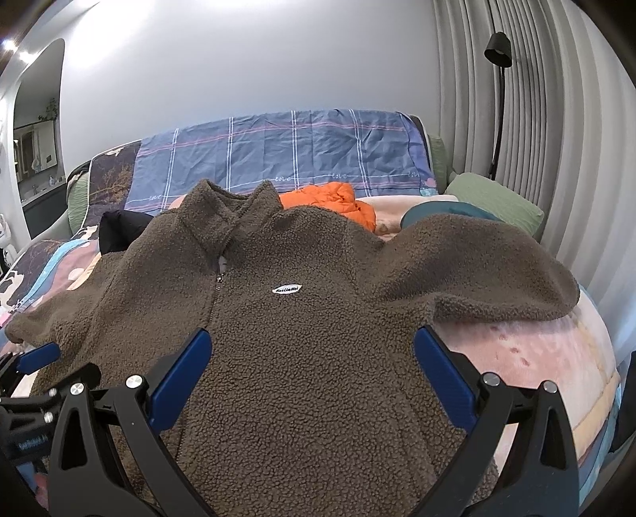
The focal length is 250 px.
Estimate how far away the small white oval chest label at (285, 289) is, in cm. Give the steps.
True span: about 4.3 cm
Endpoints: (272, 292), (302, 287)
Span in the image = sqrt((302 - 272)^2 + (292 - 287)^2) = 30 px
Depth = focal length * true span / span in the image = 250 * 4.3 / 30 = 35.8 cm
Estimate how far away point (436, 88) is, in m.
1.121
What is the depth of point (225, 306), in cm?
32.4
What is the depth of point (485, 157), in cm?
95.5
